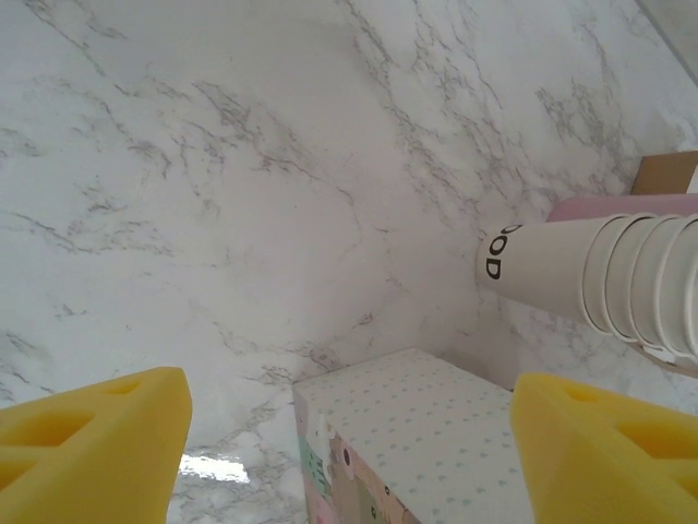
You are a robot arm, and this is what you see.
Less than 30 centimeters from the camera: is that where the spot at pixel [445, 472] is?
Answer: yes
